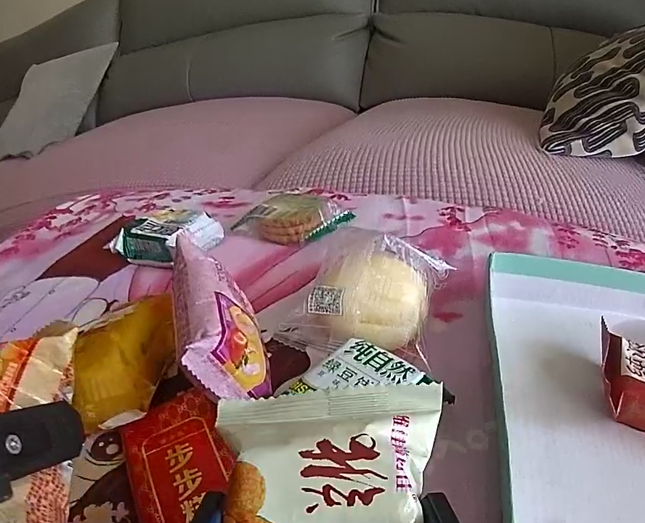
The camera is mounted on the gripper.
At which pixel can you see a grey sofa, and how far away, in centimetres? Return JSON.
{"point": [370, 40], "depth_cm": 95.6}

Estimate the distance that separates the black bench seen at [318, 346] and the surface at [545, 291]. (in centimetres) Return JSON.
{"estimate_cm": null}

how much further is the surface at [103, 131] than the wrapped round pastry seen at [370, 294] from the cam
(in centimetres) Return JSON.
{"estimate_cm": 71.7}

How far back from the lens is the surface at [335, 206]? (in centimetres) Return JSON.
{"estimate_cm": 36.2}

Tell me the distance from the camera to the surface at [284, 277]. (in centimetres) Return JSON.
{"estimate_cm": 30.1}

